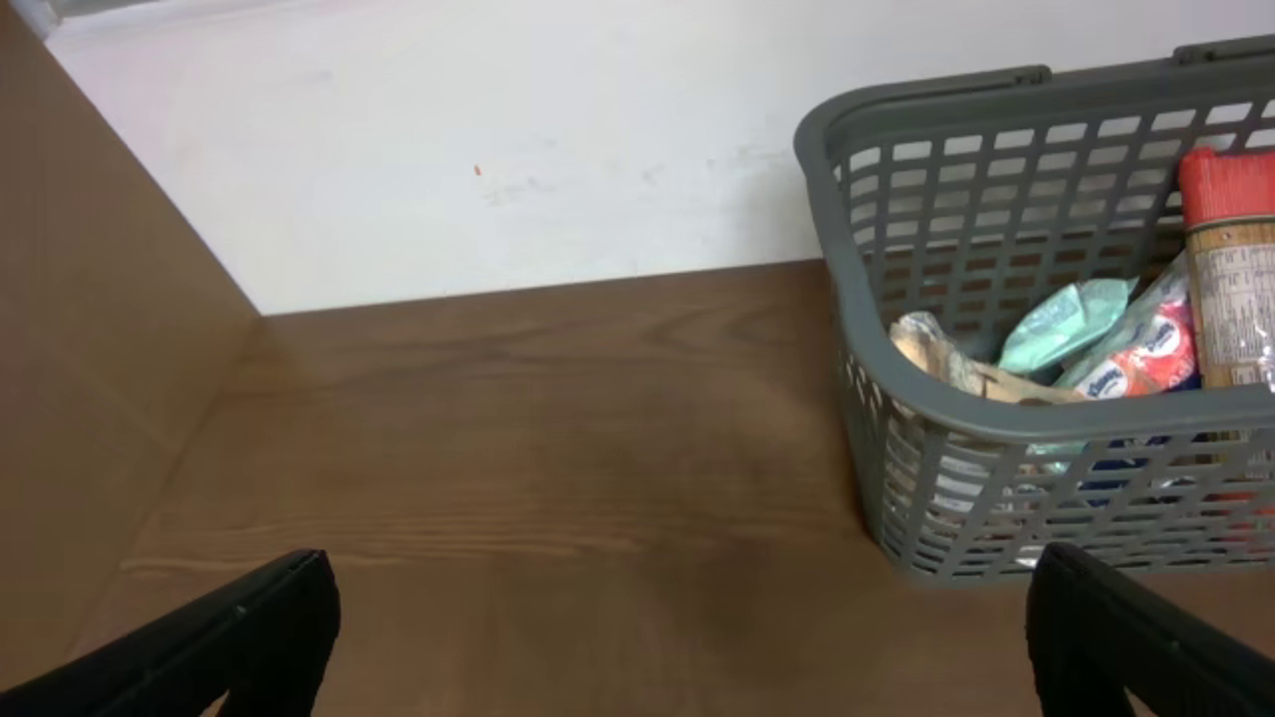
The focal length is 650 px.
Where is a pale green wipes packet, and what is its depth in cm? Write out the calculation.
Location: (1068, 321)
Opposite edges: (1052, 297), (1081, 346)
Size in the image = √((1081 − 1052)² + (346 − 297)²) = 57 px
Physical size ≈ 4.5 cm
Distance from the camera = focal length × physical size / size in the image = 650 × 4.5 / 57 = 51.3 cm
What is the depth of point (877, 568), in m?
0.51
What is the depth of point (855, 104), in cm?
44.7
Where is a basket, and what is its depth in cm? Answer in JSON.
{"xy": [993, 178], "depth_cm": 48.1}
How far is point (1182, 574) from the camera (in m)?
0.47
